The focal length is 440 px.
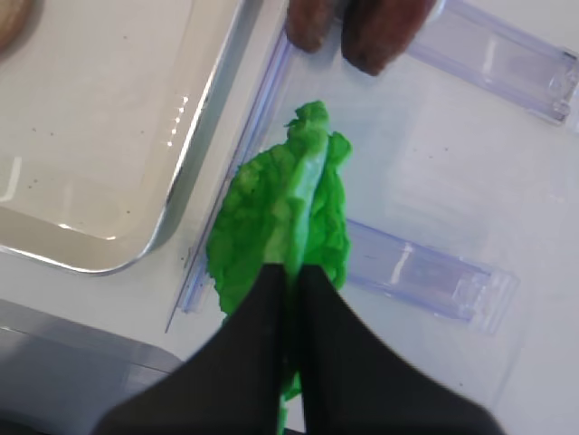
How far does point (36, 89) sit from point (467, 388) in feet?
0.96

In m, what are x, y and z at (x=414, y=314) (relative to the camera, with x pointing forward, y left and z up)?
(0.264, -0.073, -0.066)

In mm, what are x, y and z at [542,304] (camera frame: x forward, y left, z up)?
(274, -154, -62)

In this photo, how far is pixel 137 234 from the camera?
8.84 inches

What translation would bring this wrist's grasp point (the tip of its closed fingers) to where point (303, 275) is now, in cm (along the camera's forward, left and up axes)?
(-1.2, -0.3, 0.7)

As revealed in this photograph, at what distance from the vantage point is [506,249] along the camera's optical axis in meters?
0.26

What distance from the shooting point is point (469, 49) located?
23.6cm

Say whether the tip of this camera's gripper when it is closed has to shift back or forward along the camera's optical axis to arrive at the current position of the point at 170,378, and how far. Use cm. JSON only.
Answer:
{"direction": "back", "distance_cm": 5.5}

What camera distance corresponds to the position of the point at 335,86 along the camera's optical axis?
232mm

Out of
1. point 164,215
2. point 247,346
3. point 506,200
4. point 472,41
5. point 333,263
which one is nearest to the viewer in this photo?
point 247,346

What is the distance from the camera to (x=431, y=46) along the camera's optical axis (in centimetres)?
23.4

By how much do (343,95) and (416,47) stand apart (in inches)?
1.79

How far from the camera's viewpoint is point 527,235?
0.862 ft

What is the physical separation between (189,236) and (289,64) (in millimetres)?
104

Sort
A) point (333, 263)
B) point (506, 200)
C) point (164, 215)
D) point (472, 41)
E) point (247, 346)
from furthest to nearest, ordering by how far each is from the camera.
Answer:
point (506, 200), point (472, 41), point (164, 215), point (333, 263), point (247, 346)

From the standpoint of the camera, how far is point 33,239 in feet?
0.70

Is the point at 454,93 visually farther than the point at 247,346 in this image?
Yes

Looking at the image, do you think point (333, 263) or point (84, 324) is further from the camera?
point (84, 324)

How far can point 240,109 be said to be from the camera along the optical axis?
0.23 metres

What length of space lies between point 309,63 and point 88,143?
118 millimetres

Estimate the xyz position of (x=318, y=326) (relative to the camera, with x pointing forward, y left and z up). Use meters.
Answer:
(0.086, -0.005, -0.024)

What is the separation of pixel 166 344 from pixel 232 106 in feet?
0.45

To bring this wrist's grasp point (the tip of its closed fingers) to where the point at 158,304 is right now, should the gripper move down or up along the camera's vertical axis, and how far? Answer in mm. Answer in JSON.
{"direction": "down", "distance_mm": 30}

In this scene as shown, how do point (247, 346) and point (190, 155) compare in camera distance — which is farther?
point (190, 155)

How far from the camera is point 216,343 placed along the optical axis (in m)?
0.08

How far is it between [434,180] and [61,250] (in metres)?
0.20

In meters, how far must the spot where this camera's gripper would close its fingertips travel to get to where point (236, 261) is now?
0.10
